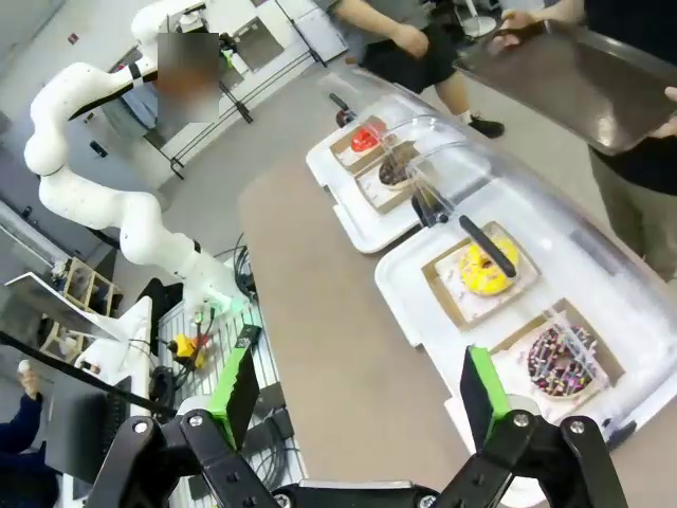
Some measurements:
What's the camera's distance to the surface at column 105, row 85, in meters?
The estimated depth of the surface at column 105, row 85 from the camera is 0.784 m.
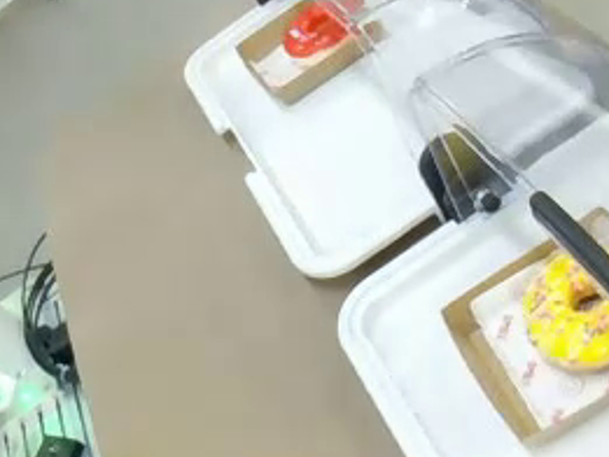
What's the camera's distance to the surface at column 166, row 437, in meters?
The estimated depth of the surface at column 166, row 437 from the camera is 0.699 m.
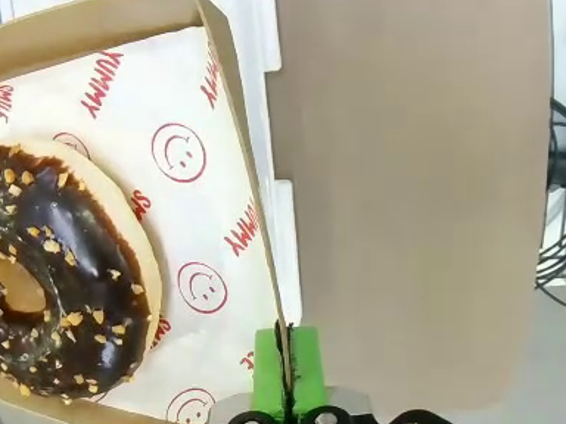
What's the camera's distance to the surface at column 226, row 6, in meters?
The estimated depth of the surface at column 226, row 6 from the camera is 0.431 m.
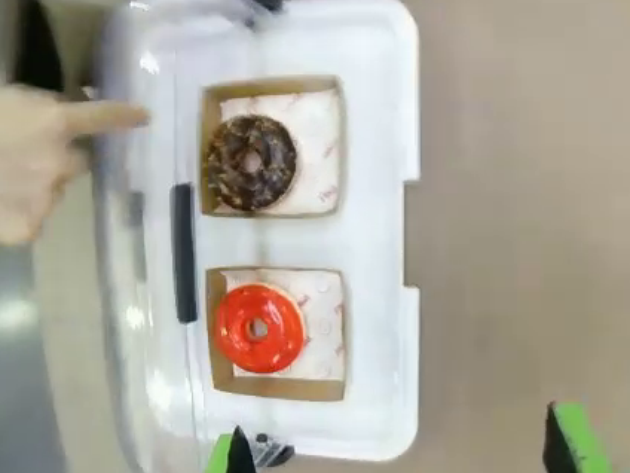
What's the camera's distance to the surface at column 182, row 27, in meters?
The estimated depth of the surface at column 182, row 27 from the camera is 0.535 m.
